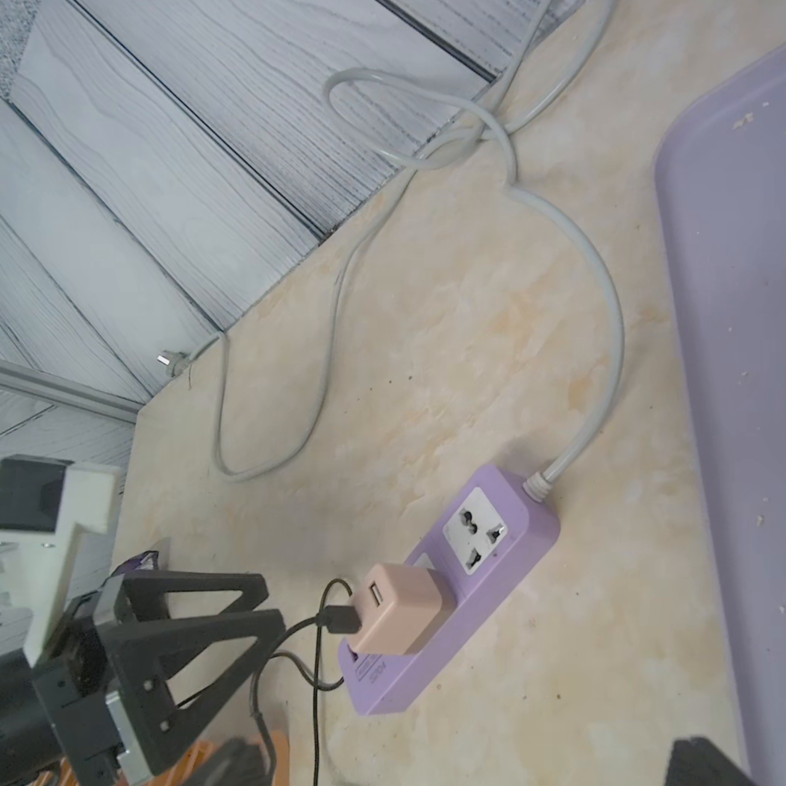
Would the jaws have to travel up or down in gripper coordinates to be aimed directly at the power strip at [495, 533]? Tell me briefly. You'd move down.
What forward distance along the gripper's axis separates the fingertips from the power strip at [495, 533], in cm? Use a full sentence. The forward offset of the power strip at [495, 533] from the gripper's fingertips along the approach axis is 15.4 cm.
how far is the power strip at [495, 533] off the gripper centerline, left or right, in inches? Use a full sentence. The left/right displacement of the power strip at [495, 533] relative to the tool tip is 0.5 in right.
